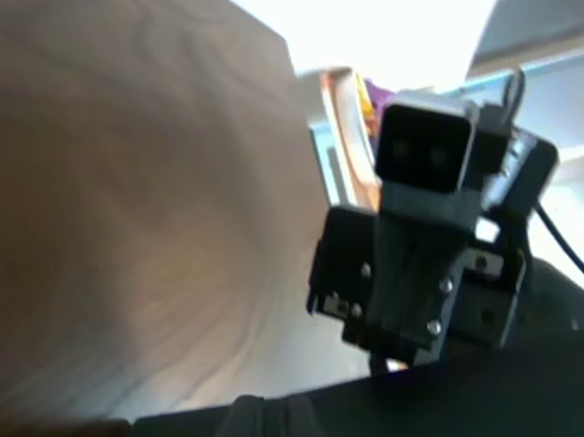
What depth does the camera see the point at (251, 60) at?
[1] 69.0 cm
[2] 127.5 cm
[1] 69.0 cm
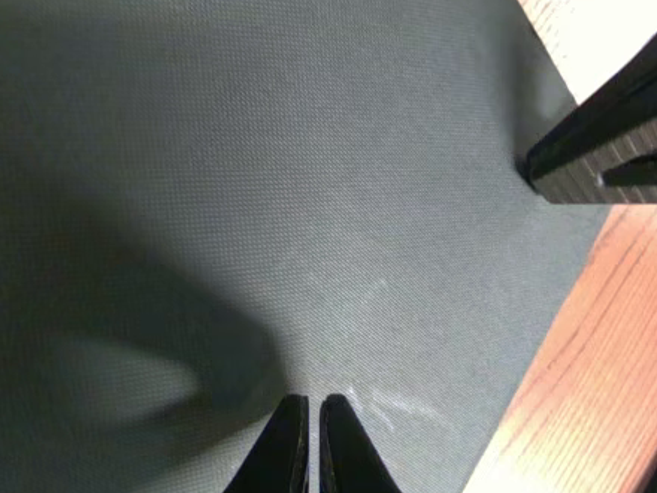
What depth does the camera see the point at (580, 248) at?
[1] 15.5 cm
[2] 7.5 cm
[1] 15.5 cm
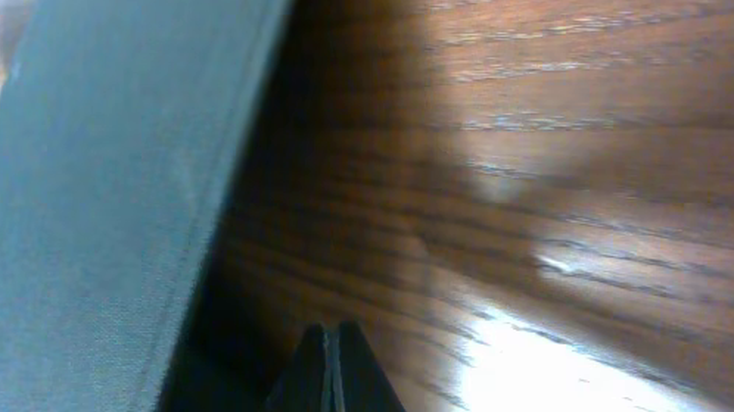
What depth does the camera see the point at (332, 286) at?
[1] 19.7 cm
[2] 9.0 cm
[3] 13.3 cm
[3] 13.3 cm
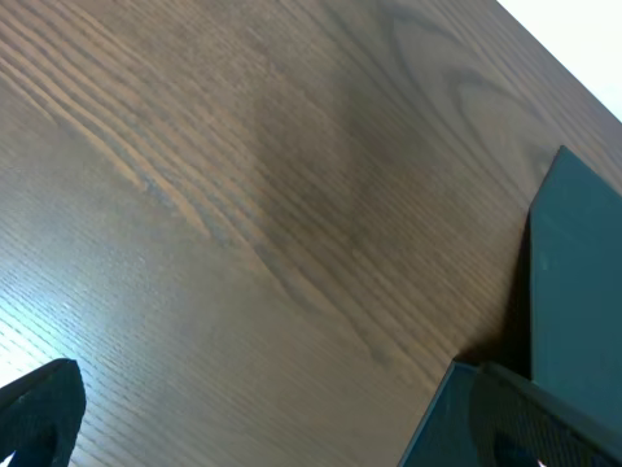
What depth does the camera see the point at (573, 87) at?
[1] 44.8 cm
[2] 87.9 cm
[1] 44.8 cm
